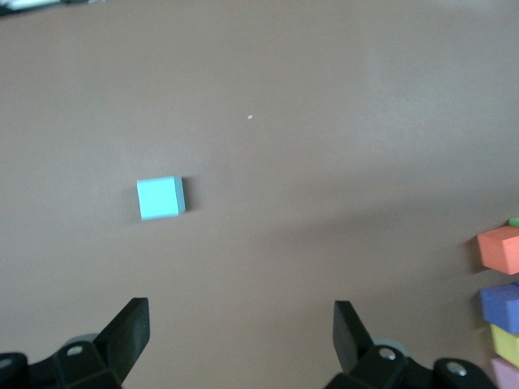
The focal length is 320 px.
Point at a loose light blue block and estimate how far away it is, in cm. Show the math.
Location: (160, 197)
Opposite edges: (139, 200), (184, 195)
Size in pixels = √((184 − 139)² + (200 − 195)²) = 45 px
Real size ≈ 7.1 cm
Distance from the camera = focal length × real size / size in pixels = 320 × 7.1 / 45 = 50.5 cm
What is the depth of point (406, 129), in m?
0.565
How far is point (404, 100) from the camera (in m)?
0.562
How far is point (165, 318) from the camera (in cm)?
56.5
